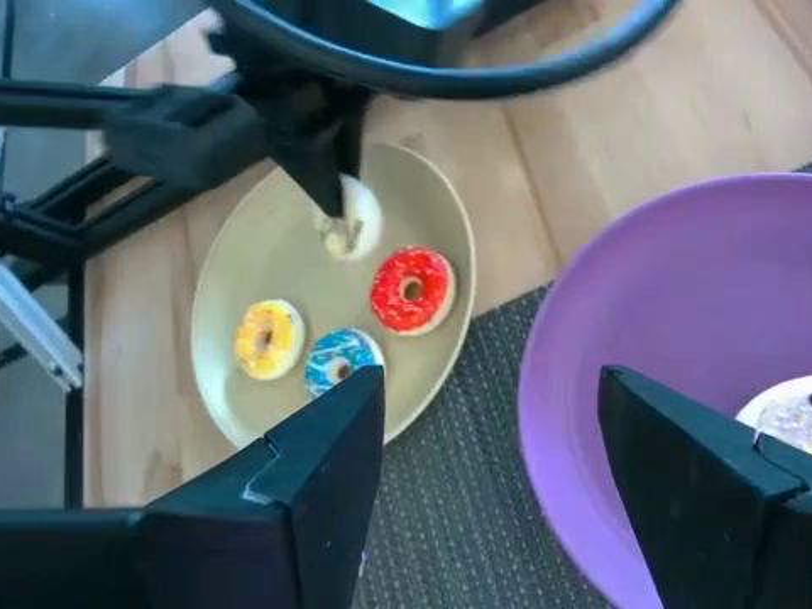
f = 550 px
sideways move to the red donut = 3.2 cm left
